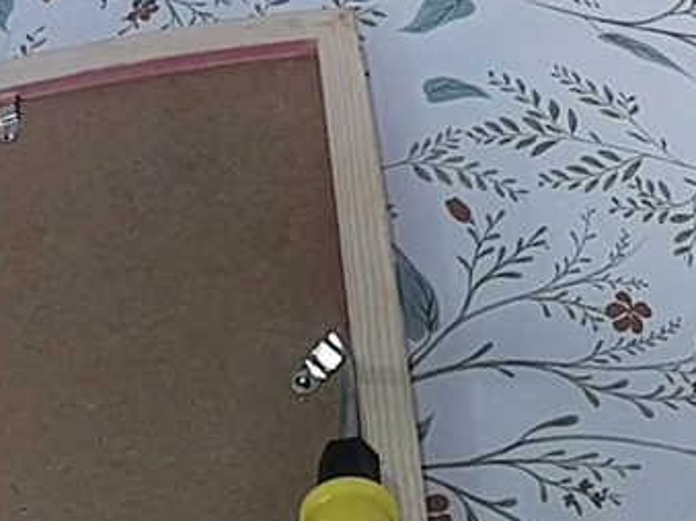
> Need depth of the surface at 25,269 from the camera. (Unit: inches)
~8.1 in
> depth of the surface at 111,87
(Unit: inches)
~9.1 in
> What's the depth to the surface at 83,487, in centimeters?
~17.9 cm
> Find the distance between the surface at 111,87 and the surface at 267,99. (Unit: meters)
~0.057 m
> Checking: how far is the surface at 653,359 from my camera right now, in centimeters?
~20.4 cm
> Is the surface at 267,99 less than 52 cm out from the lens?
yes
